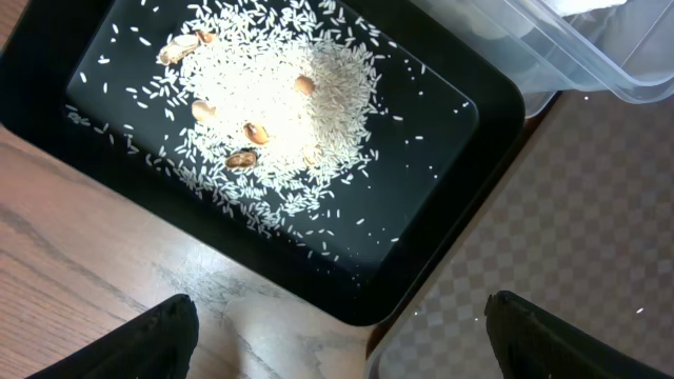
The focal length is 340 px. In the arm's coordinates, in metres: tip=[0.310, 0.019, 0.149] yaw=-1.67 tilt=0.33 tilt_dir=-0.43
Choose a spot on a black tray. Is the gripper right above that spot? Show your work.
Black tray: pixel (419, 211)
Where the gripper would land: (314, 204)
Offset right in the picture ≈ 0.079 m
Offset up in the picture ≈ -0.005 m
Picture right, in the arm's axes = (cos(yaw), sin(yaw)) = (cos(-1.67), sin(-1.67)) = (-0.099, -0.995)
Picture up, in the arm's axes = (-sin(yaw), cos(yaw)) = (0.995, -0.099)
Move = offset right × picture right + offset up × picture up = 0.079 × (-0.099, -0.995) + (-0.005) × (0.995, -0.099) = (-0.013, -0.078) m
New position = tip + move = (0.310, 0.019) + (-0.013, -0.078) = (0.297, -0.059) m
Distance to move = √((-0.013)² + (-0.078)²) = 0.079 m
Lined up (within 0.02 m)? 0.079 ≥ 0.02, so no
